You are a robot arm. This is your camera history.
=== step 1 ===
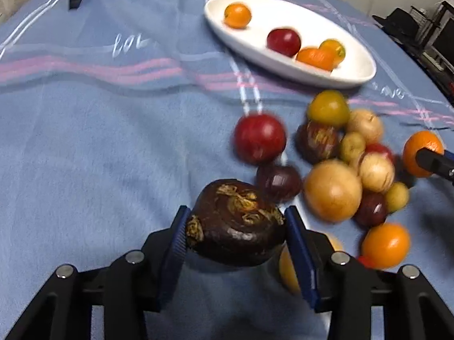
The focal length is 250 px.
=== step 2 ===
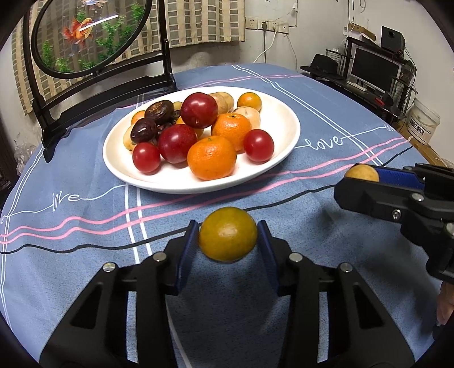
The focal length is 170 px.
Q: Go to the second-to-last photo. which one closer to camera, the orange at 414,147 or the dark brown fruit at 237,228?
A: dark brown fruit
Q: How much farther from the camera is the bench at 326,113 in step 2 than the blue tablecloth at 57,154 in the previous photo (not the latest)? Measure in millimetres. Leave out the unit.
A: 128
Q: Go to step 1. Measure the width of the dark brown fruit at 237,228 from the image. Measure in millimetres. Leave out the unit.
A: 44
